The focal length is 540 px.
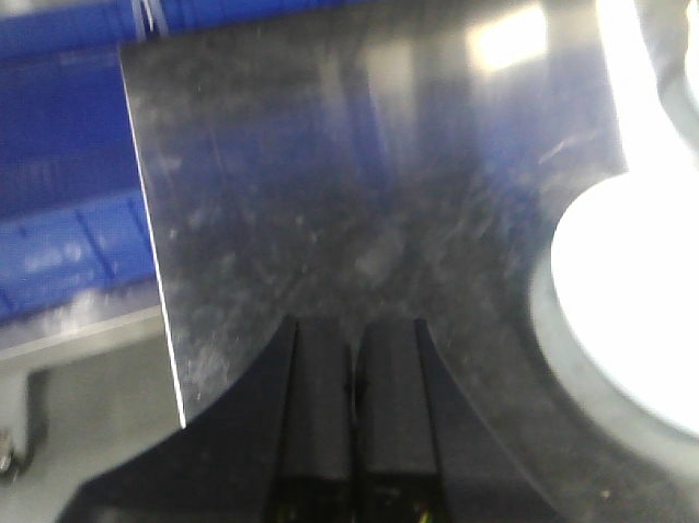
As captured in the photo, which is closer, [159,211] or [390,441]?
[390,441]

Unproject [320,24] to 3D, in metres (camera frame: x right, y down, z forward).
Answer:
(-0.027, -0.221, 0.496)

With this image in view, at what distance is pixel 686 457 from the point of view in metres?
0.27

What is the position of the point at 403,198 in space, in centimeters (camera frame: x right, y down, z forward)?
(3.7, -4.4, 37.2)

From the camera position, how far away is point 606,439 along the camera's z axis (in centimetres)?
27.8

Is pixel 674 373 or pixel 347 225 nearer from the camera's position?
pixel 674 373

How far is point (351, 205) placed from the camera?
14.43 inches

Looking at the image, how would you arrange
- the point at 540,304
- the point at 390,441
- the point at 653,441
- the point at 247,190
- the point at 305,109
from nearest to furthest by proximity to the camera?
1. the point at 390,441
2. the point at 653,441
3. the point at 540,304
4. the point at 247,190
5. the point at 305,109

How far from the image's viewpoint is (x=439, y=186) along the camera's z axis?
38.0cm

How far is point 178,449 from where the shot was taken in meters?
0.07

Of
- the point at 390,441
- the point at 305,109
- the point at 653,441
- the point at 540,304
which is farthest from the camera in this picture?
the point at 305,109

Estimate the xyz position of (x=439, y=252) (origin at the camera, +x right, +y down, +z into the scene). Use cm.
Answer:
(5.7, -0.6, 34.5)

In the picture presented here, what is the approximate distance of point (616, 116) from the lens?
42.9 centimetres

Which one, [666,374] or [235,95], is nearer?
[666,374]

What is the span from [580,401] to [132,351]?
1.15m

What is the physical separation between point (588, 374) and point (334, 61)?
32.1 centimetres

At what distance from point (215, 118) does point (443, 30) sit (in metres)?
0.23

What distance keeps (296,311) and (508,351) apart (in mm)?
121

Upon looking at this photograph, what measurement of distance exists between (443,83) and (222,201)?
215 millimetres

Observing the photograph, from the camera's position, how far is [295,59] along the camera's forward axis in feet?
1.52

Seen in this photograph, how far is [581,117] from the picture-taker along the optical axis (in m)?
0.43

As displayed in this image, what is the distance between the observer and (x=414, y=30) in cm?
49.6

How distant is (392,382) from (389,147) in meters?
0.33
